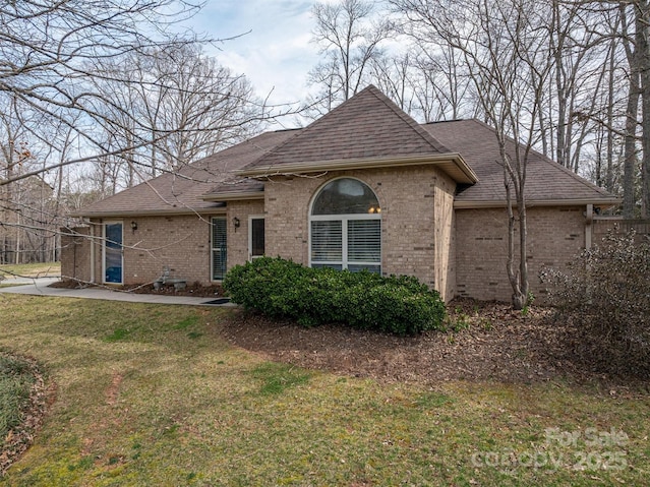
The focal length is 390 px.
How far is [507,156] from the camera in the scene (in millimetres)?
9040

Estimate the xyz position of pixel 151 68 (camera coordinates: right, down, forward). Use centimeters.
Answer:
(-169, -170, 376)

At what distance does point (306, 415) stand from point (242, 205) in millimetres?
7636

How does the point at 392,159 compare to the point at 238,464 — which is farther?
the point at 392,159

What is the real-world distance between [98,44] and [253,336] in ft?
17.3

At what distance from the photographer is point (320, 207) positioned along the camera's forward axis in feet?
28.4

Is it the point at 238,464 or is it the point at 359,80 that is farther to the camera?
the point at 359,80

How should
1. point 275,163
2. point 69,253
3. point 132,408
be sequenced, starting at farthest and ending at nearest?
point 69,253
point 275,163
point 132,408

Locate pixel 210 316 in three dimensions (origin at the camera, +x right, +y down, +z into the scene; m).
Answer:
(-2.58, 1.64, 8.69)

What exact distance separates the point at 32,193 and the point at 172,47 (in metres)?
2.62

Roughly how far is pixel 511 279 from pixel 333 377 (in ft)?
16.3

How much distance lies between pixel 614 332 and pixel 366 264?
14.3 ft

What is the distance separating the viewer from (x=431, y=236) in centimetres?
769

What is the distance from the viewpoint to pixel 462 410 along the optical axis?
14.6ft

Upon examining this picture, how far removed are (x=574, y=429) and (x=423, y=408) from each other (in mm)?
1522

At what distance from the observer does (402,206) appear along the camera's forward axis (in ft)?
25.9

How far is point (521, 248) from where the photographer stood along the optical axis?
27.5ft

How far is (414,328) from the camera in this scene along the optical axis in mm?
6603

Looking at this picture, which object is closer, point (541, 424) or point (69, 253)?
point (541, 424)

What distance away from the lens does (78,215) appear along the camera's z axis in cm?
1344

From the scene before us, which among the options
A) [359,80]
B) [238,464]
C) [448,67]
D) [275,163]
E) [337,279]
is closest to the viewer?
[238,464]

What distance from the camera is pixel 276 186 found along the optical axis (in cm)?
902

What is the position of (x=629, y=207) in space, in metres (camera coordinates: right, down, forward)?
(11.99, -1.40, 15.25)
